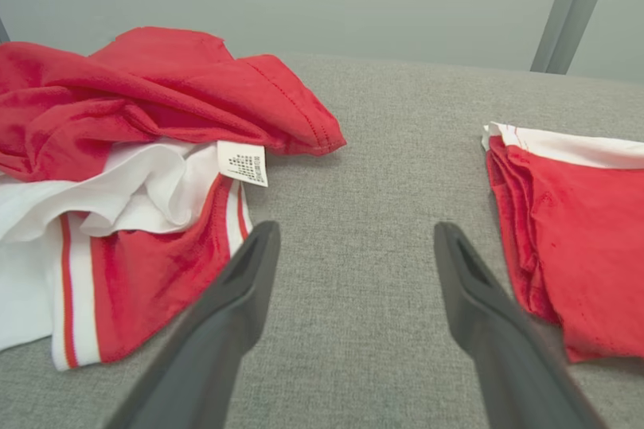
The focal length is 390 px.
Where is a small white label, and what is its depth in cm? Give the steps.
Position in the image: (240, 157)
Edges: (218, 160), (264, 166)
Size in the image = sqrt((264 - 218)^2 + (166 - 160)^2) = 46 px
True size ≈ 2.5 cm
Depth = focal length * true size / size in the image = 390 * 2.5 / 46 = 21.2 cm
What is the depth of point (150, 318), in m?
0.16
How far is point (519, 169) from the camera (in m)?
0.22
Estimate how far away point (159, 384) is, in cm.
6.2
